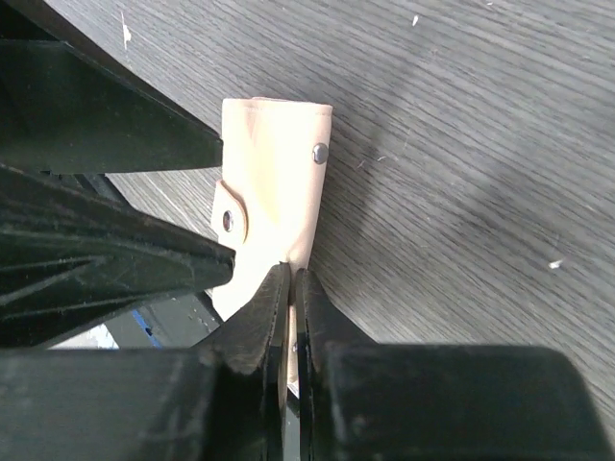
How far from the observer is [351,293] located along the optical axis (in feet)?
0.59

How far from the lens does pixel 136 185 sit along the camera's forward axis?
10.90 inches

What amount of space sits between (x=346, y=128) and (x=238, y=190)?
0.05 meters

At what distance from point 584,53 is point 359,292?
0.365ft

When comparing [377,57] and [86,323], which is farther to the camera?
[377,57]

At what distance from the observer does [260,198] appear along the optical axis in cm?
16.1

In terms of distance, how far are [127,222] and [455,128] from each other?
4.28 inches

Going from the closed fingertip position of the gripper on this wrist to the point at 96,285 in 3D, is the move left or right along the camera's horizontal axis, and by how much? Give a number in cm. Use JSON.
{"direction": "left", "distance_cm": 5.0}

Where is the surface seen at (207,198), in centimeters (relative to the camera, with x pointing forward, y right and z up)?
(23.2, -5.6, 1.8)

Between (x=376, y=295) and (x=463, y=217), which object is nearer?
(x=463, y=217)

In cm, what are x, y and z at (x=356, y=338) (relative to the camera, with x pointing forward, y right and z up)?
(8.4, 1.0, -2.2)

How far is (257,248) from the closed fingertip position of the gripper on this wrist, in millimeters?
27

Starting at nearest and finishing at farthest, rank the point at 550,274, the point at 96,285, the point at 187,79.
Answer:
the point at 96,285 → the point at 550,274 → the point at 187,79

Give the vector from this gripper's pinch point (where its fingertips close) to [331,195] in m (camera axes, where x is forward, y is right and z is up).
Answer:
(0.029, 0.016, 0.032)

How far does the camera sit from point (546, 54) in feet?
0.41

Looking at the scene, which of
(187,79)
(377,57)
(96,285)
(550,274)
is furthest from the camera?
(187,79)

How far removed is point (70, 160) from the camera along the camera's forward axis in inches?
5.48

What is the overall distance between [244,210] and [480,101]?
9.7cm

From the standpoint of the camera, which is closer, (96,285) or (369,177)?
(96,285)

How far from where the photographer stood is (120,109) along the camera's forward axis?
128 mm

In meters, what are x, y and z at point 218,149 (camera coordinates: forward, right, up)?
(0.148, -0.032, 0.029)

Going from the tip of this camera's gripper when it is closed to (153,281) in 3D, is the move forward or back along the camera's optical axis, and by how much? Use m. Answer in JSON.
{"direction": "back", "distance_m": 0.036}

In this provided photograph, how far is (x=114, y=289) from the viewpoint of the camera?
0.366 ft

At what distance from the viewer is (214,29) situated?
0.21 m

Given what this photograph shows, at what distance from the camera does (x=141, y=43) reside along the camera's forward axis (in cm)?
25.1

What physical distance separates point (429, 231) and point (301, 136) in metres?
0.06
